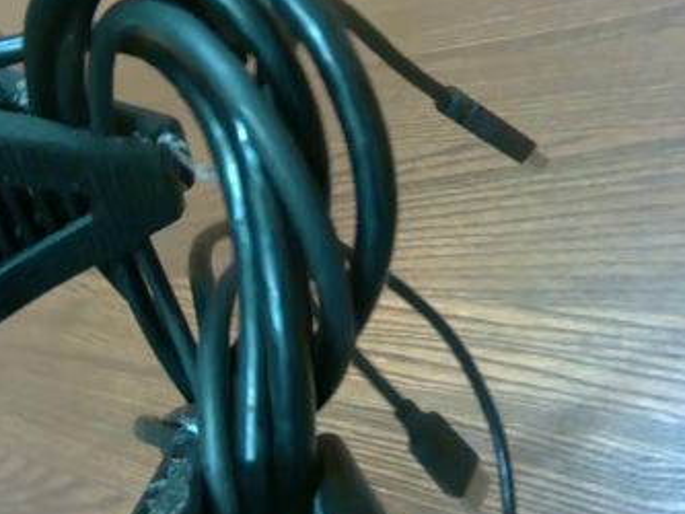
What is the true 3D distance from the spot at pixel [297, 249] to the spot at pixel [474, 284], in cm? 34.5
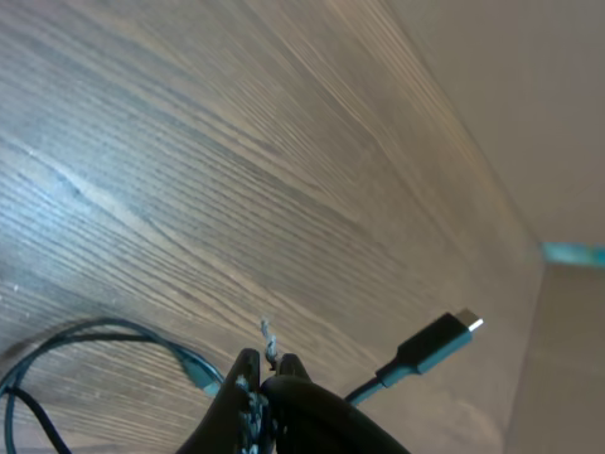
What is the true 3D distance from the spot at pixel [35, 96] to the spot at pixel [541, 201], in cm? 78.6
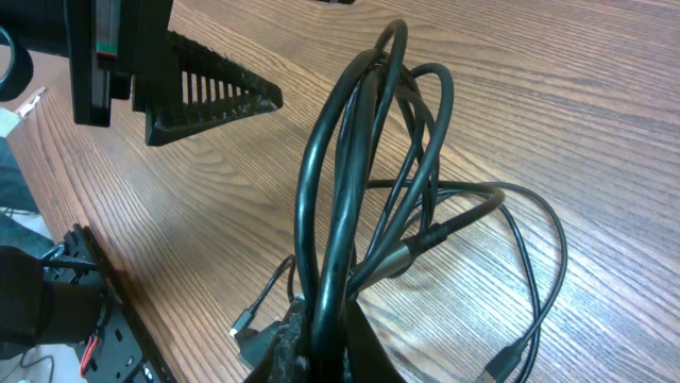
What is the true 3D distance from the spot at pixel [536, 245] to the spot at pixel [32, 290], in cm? 44.7
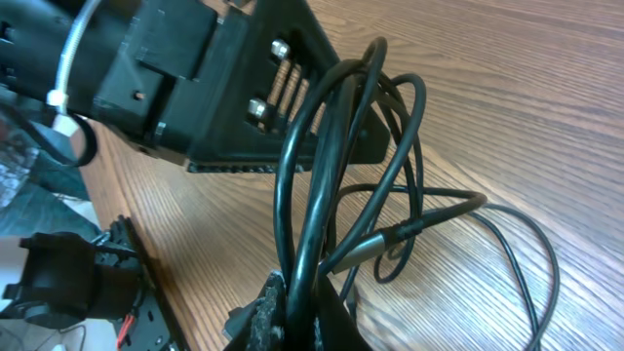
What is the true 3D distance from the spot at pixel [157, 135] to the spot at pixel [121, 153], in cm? 64.2
